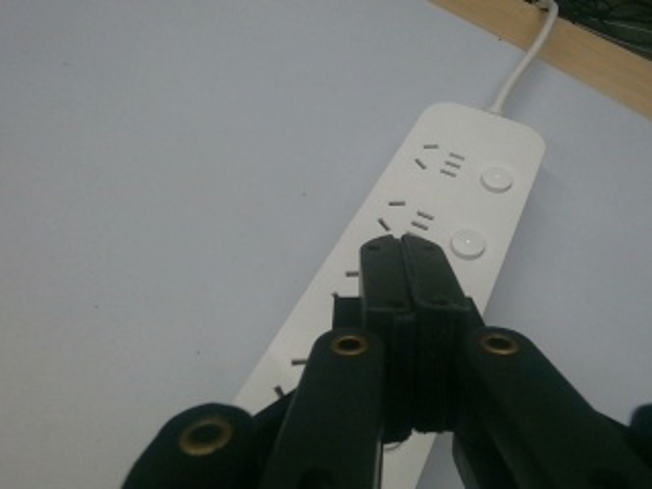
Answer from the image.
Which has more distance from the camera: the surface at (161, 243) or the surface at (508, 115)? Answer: The surface at (508, 115).
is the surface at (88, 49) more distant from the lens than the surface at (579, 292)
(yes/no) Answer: Yes.
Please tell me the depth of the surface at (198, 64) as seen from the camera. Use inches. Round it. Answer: 13 inches.
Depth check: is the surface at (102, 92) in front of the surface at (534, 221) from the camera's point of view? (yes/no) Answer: No.
